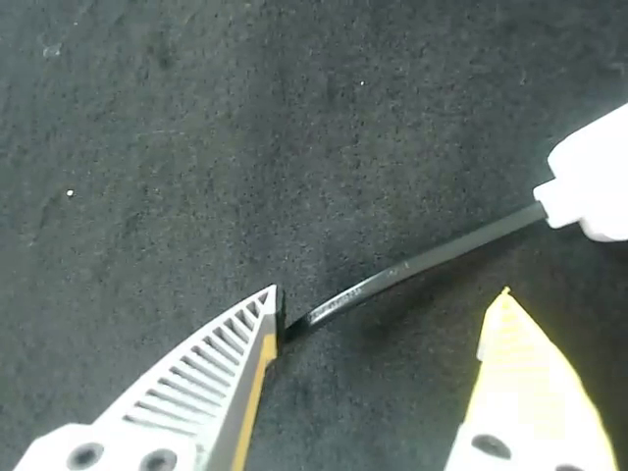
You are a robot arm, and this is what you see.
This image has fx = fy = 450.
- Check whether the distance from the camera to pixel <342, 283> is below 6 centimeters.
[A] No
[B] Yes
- [A]
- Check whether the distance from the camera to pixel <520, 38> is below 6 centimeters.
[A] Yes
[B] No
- [B]
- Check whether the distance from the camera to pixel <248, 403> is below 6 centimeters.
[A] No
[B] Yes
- [A]
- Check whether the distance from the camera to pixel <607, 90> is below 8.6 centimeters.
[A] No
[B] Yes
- [A]
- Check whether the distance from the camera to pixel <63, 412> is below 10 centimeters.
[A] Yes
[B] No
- [B]
